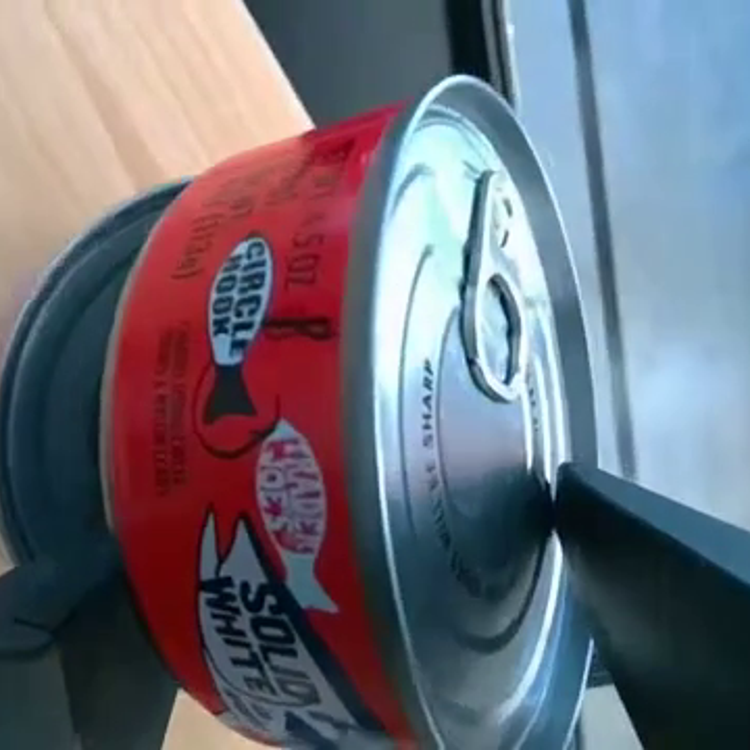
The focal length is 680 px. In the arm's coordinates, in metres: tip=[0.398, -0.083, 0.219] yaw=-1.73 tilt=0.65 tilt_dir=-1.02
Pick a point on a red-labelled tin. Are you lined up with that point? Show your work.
Red-labelled tin: at (315, 415)
Going straight down, the gripper lands at: (390, 492)
Gap right in the image ≈ -0.031 m
Gap up in the image ≈ 0.012 m
Image right, in the arm's axes = (cos(yaw), sin(yaw)) = (cos(-1.73), sin(-1.73)) = (-0.159, -0.987)
Image up, in the arm's axes = (-sin(yaw), cos(yaw)) = (0.987, -0.159)
Move = gap right × image right + gap up × image up = -0.031 × (-0.159, -0.987) + 0.012 × (0.987, -0.159) = (0.017, 0.029) m
Target = tip + move = (0.398, -0.083) + (0.017, 0.029) = (0.415, -0.054) m
Distance to move = √(0.017² + 0.029²) = 0.034 m
Lined up (within 0.02 m)? 0.034 ≥ 0.02, so no
